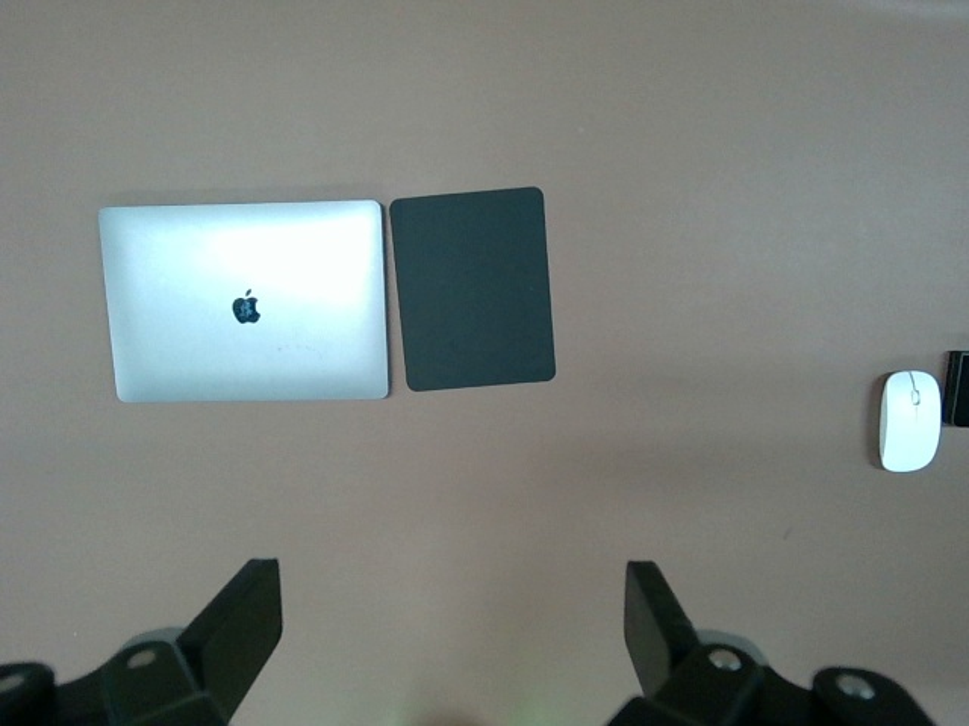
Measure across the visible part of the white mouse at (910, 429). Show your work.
Real size ≈ 11.1 cm
Endpoints: (910, 371), (910, 471)
Size in the image = 471 - 371 = 100 px
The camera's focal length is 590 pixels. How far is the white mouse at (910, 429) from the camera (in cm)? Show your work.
Depth = focal length × real size / size in the image = 590 × 11.1 / 100 = 65.5 cm
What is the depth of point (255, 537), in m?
0.67
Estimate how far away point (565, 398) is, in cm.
64.9
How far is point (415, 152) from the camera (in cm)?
61.6
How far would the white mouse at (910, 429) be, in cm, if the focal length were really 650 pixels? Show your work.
Depth = focal length × real size / size in the image = 650 × 11.1 / 100 = 72.2 cm
